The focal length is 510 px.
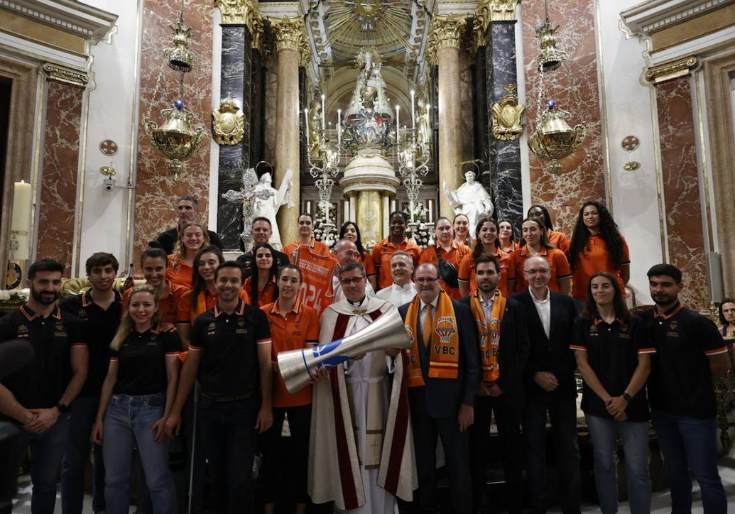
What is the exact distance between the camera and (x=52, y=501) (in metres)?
3.21

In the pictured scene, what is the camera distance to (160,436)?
128 inches

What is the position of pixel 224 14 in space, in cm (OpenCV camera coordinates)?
(-308, -523, 1064)

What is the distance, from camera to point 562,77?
9.79 meters

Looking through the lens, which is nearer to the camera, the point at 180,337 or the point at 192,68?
the point at 180,337

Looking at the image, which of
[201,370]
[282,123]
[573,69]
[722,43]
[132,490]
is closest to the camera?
[201,370]

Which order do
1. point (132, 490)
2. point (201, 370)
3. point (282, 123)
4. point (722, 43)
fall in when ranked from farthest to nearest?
point (282, 123), point (722, 43), point (132, 490), point (201, 370)

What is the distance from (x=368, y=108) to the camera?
600 inches

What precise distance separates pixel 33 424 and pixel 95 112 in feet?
24.6

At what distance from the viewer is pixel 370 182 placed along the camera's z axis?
12.3 m

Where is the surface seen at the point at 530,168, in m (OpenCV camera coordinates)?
(3.19, -1.75, 10.07)

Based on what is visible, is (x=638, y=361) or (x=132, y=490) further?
(x=132, y=490)

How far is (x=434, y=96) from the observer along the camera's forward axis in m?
14.1

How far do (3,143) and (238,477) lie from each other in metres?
8.47

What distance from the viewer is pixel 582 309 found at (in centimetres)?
383

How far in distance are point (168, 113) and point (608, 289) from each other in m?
8.18

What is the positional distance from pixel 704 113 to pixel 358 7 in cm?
1281

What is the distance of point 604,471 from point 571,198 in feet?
22.6

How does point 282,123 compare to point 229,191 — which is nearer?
point 229,191

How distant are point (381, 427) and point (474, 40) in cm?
1129

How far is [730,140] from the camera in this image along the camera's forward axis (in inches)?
325

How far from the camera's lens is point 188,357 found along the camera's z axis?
332 centimetres

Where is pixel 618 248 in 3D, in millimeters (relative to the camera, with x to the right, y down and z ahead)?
(2372, -87, 4908)
